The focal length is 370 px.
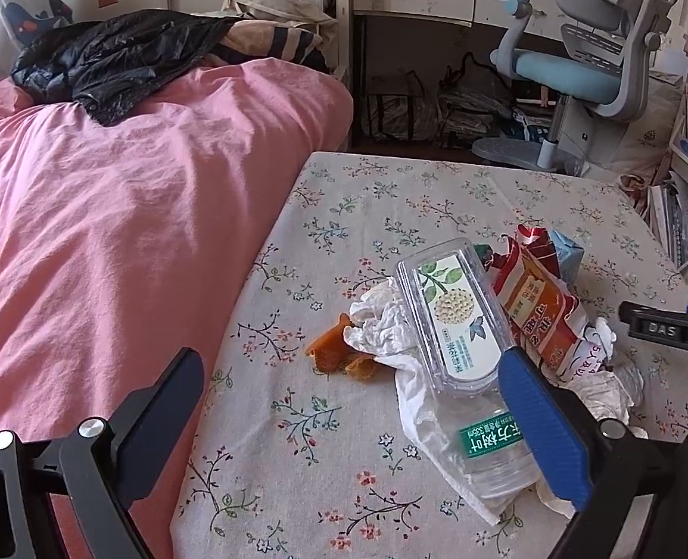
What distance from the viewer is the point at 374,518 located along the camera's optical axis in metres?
0.18

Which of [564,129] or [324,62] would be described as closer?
[324,62]

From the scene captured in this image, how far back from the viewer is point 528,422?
93 mm

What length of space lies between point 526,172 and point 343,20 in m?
0.87

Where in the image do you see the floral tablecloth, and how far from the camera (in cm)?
(352, 517), 18.3 cm

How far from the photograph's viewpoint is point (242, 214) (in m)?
0.36

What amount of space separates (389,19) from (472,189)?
143.0cm

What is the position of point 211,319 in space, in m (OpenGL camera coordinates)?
(-0.106, -0.033, -0.279)

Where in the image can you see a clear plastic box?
[450,314]

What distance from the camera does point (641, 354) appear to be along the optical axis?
0.831ft

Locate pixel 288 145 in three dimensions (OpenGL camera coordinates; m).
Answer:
(-0.078, 0.185, -0.482)

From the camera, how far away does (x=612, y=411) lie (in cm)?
19.2

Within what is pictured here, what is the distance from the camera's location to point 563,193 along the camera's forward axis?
444 mm

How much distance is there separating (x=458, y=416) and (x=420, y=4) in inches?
48.91

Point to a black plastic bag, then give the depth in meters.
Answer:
(114,58), 0.589 meters

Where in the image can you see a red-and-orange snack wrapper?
(536, 302)

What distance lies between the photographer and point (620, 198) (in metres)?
0.44

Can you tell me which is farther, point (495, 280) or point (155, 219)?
point (155, 219)

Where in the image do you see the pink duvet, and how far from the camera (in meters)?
(54, 248), 0.241 meters

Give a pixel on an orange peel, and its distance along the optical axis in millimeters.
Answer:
(334,353), 255 millimeters

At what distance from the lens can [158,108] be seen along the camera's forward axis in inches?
19.83

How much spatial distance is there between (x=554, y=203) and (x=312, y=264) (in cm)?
33.5
